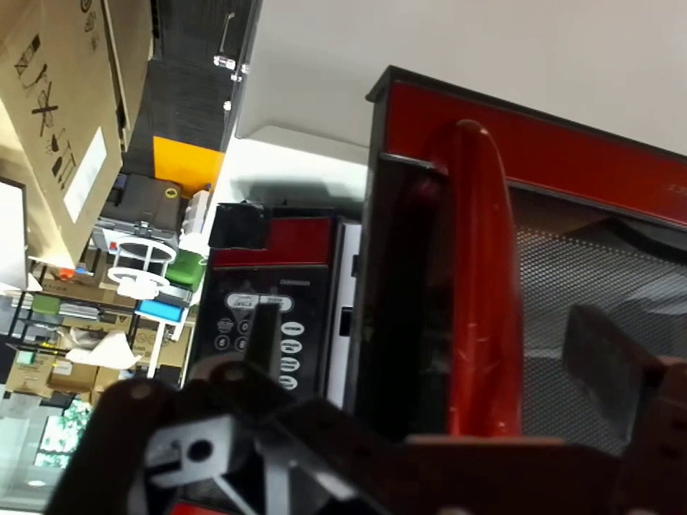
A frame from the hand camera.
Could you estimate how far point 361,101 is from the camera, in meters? Estimated at 0.416 m.
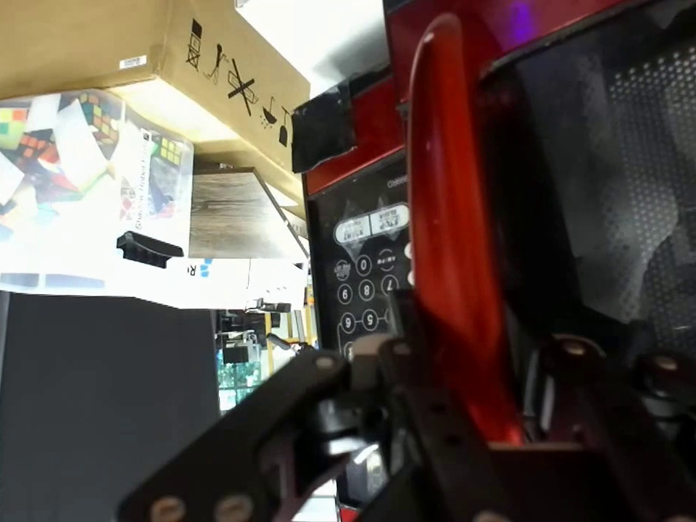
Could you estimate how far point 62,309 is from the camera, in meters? Estimated at 1.366 m.
